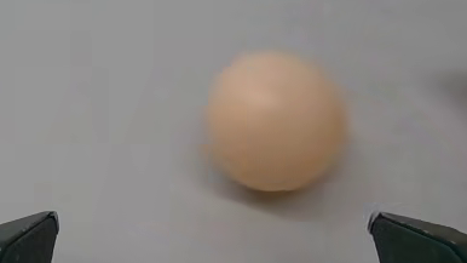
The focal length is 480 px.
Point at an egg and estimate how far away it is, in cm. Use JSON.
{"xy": [275, 110], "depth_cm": 13.0}
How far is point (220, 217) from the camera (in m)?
0.145
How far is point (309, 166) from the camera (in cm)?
13.4
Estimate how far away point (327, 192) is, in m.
0.146
